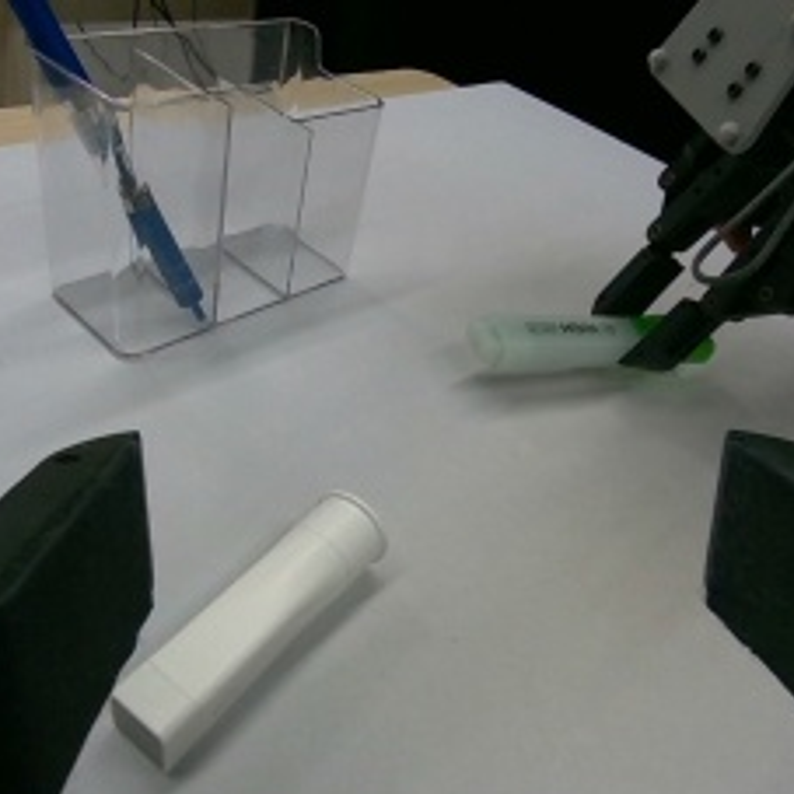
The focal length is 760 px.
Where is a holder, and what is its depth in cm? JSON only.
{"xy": [243, 127], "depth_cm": 26.7}
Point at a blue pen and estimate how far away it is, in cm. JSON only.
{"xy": [162, 246], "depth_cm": 27.6}
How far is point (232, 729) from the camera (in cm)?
19.8
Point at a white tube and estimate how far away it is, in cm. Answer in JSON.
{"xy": [176, 690], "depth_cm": 18.3}
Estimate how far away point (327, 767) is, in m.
0.20
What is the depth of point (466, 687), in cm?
22.0
